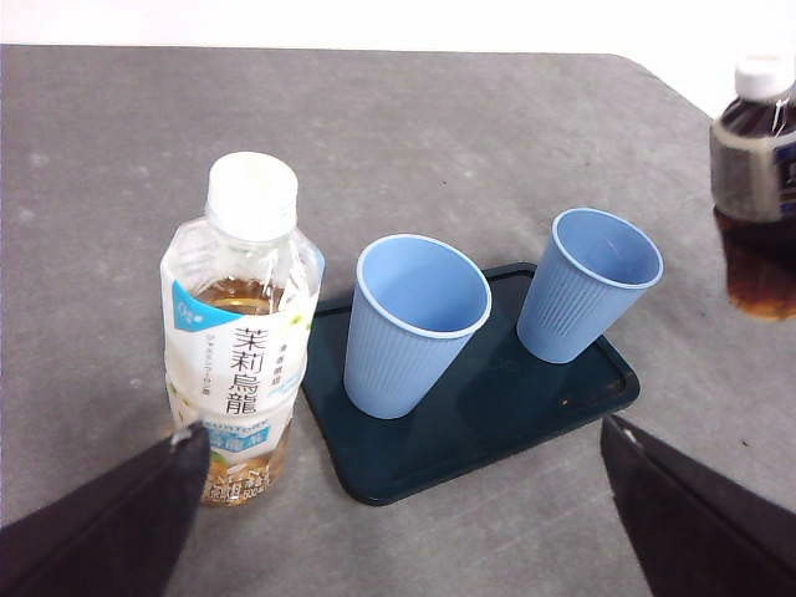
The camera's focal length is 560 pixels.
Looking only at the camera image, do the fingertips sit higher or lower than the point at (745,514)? higher
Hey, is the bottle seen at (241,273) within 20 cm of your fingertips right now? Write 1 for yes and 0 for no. 1
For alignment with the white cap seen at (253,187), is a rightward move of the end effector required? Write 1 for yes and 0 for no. 0
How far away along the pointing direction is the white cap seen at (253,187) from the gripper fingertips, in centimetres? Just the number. 9.3
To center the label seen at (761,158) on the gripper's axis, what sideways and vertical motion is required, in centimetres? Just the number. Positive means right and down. [17.9, -3.7]
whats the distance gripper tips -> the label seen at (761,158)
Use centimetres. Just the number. 26.4
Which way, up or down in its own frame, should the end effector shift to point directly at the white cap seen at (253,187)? up
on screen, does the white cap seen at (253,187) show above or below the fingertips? above
